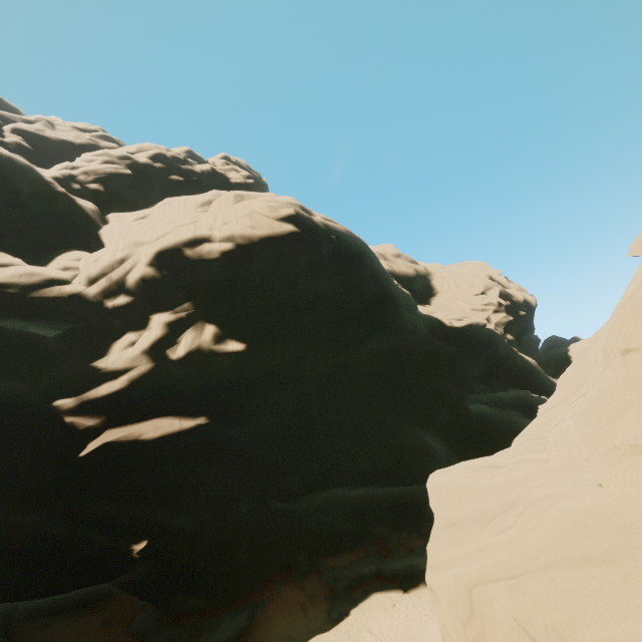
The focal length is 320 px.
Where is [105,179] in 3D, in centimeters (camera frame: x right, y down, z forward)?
(-2843, -1875, 4241)

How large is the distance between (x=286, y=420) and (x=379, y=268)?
23555 millimetres

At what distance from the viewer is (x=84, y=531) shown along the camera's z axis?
17.1m

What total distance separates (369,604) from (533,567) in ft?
69.1

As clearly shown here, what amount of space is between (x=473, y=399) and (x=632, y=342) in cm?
3582

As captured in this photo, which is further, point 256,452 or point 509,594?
point 256,452

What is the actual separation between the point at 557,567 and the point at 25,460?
24428 mm

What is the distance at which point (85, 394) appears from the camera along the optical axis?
21.9 meters

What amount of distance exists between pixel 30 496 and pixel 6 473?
176cm

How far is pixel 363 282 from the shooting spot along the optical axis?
1532 inches

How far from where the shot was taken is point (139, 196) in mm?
45500

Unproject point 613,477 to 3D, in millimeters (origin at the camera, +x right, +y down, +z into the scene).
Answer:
(4690, 2518, 5148)

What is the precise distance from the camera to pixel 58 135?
55.2 m

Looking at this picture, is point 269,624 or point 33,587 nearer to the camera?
point 33,587

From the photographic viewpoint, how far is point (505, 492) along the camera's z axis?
9.42 meters

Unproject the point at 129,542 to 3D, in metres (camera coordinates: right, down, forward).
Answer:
(-10.59, 12.25, 17.78)

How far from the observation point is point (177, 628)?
805 inches

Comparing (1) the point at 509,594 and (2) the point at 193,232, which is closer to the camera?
(1) the point at 509,594

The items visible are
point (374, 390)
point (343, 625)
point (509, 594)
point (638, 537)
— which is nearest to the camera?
point (638, 537)

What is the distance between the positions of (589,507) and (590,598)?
64.8 inches

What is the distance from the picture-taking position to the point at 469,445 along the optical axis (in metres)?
34.6

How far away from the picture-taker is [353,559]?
81.1ft

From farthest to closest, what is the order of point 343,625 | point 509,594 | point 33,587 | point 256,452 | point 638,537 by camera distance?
point 256,452 → point 343,625 → point 33,587 → point 509,594 → point 638,537
